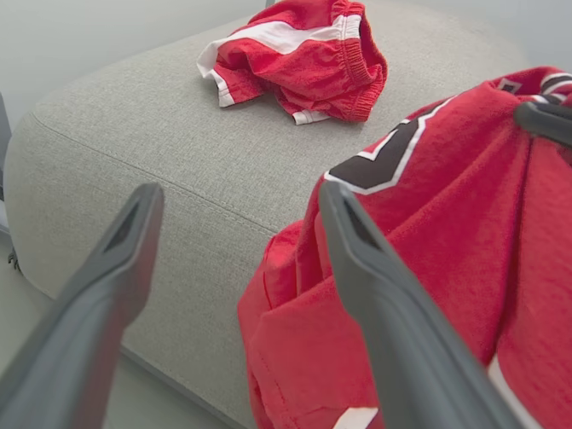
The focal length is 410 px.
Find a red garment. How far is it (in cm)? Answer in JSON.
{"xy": [301, 55], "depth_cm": 37.5}
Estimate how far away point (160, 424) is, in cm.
50.2
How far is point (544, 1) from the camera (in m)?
1.078
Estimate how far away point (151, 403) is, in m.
0.520
